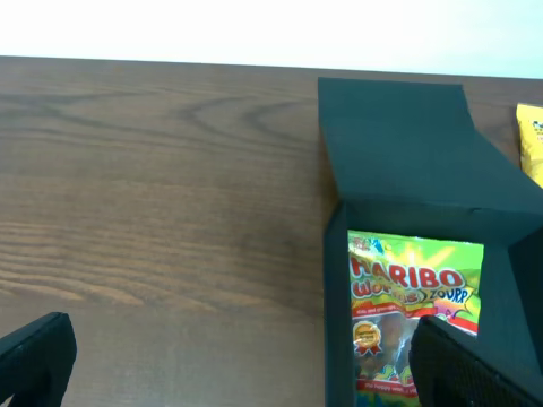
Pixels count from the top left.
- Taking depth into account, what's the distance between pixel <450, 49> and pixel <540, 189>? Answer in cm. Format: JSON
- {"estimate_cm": 26.5}
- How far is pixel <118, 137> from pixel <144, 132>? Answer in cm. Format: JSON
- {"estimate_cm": 3.3}
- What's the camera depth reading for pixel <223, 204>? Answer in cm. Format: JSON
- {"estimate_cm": 41.7}
